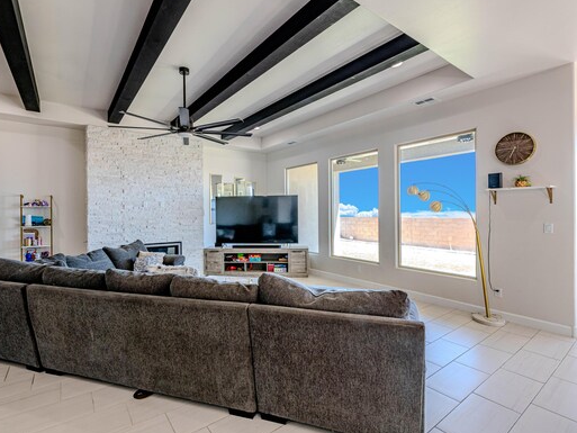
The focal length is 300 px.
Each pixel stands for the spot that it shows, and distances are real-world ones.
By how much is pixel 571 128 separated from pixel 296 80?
9.95 feet

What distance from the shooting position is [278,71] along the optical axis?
12.0 ft

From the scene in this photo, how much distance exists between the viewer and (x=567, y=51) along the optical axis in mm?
3012

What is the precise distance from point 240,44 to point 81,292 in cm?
271

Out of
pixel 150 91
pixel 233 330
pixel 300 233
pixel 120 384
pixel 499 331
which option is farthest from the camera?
pixel 300 233

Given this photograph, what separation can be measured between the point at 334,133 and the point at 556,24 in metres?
3.44

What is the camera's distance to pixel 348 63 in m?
3.54

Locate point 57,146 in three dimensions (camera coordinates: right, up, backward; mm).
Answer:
(-3995, 1210, -5025)

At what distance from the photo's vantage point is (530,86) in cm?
355

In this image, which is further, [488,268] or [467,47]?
[488,268]

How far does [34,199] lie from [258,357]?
5086 mm

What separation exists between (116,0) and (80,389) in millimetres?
3093

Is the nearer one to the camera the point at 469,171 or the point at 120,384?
the point at 120,384

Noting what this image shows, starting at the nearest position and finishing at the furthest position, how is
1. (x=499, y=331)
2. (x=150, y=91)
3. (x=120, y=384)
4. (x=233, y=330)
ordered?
1. (x=233, y=330)
2. (x=120, y=384)
3. (x=499, y=331)
4. (x=150, y=91)

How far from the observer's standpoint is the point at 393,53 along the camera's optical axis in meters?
3.15

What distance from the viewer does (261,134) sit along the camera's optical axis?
21.8ft

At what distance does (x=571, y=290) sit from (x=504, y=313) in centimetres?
71

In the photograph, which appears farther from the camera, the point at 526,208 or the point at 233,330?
the point at 526,208

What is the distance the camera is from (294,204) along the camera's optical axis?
20.7 ft

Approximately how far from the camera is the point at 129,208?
17.5ft

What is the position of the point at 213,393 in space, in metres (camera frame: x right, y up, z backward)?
(-0.51, -1.19, -2.05)

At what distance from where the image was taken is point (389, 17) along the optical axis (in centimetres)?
238

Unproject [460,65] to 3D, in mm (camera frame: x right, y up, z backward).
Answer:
(1777, 1571, -3245)
